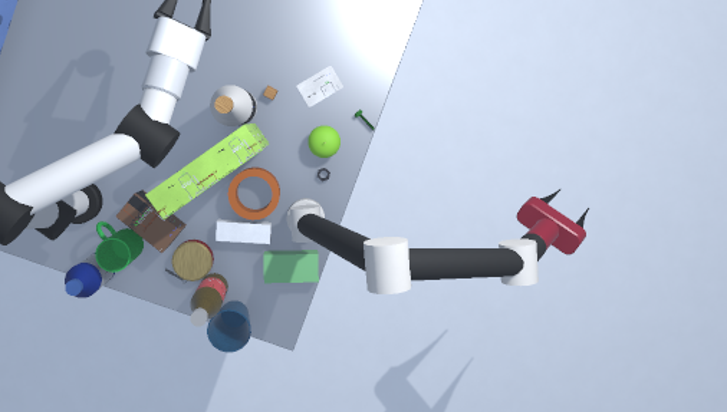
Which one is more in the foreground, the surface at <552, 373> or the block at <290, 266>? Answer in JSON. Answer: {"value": "block at <290, 266>"}
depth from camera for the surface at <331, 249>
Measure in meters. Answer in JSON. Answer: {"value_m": 1.12}
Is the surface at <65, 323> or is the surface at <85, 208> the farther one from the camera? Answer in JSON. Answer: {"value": "surface at <65, 323>"}
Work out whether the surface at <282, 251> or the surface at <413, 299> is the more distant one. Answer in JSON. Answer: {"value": "surface at <413, 299>"}
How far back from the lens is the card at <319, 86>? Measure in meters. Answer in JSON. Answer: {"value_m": 1.40}
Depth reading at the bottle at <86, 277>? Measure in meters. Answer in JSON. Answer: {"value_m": 1.27}
